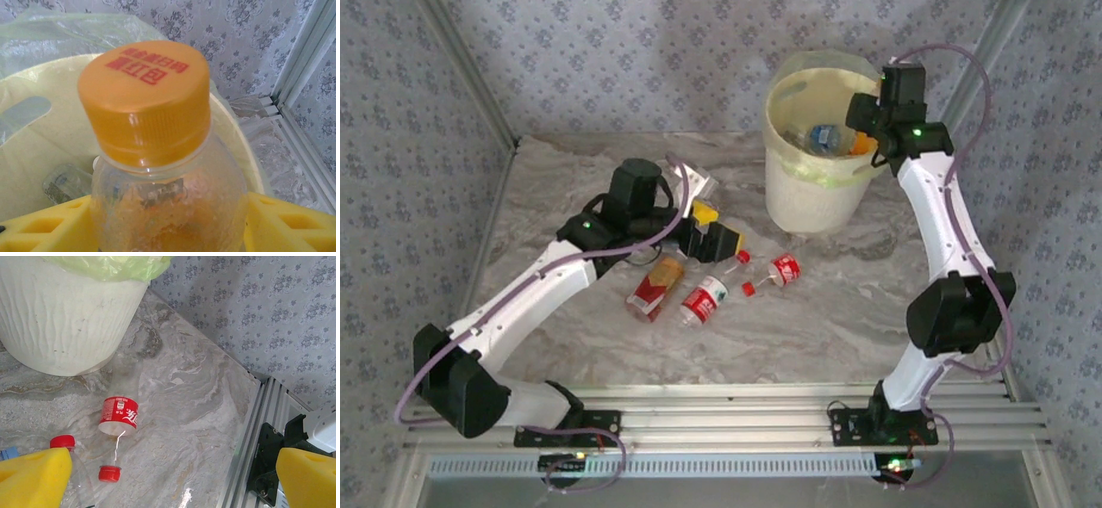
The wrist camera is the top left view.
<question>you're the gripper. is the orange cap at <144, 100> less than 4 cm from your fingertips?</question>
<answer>no</answer>
